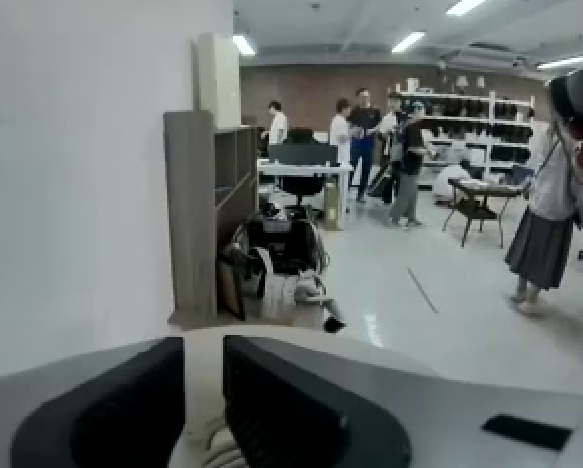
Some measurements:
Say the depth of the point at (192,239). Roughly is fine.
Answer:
approximately 85 cm
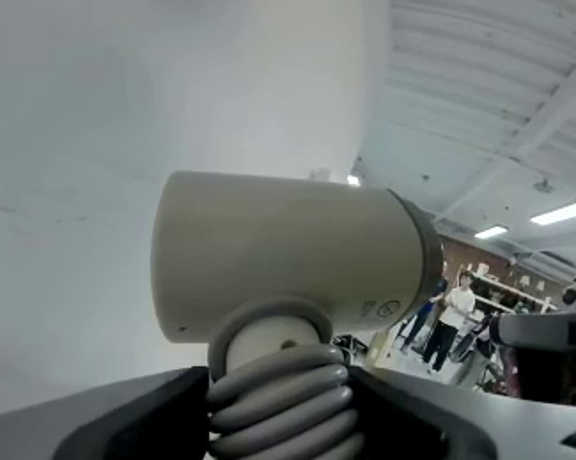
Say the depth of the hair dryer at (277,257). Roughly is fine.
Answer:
approximately 10 cm
